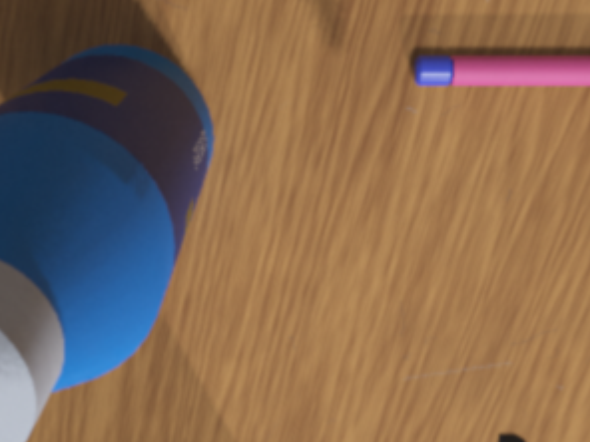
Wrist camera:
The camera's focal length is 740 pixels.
pixel (146, 124) vs pixel (84, 345), which is further away
A. pixel (84, 345)
B. pixel (146, 124)
=> B
From this vantage point, how far off is the bottle @ (20, 261)?
A. 17.9 cm
B. 10.9 cm
=> B
Guess how far pixel (32, 36) is from the lens.
A. 39.1 cm
B. 19.7 cm
=> B
